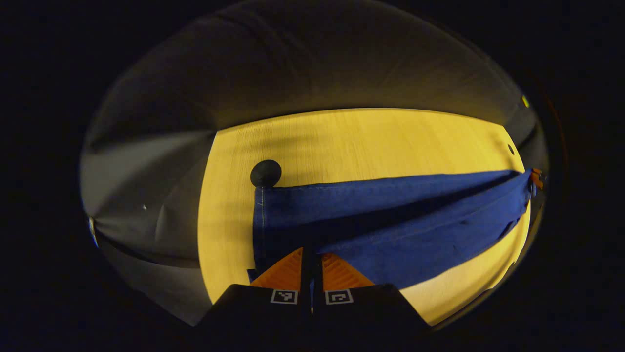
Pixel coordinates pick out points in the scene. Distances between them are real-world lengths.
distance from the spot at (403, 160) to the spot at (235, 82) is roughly 29.7 centimetres
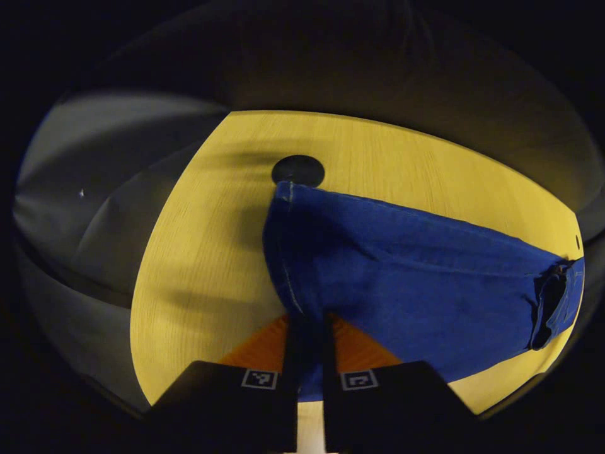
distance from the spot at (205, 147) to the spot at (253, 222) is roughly 15.0 centimetres
